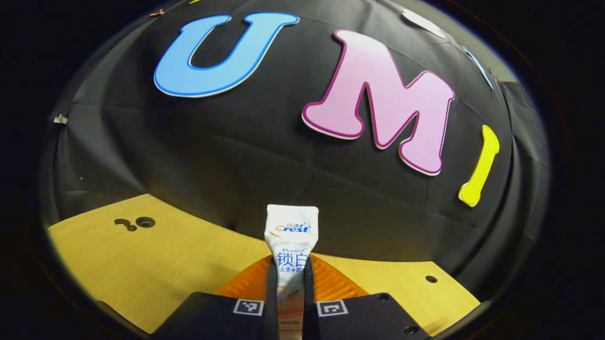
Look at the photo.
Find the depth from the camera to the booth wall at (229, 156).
Somewhere near 0.300 m.

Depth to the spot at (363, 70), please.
Somewhere near 0.263 m.

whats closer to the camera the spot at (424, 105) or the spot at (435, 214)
The spot at (424, 105), I think.

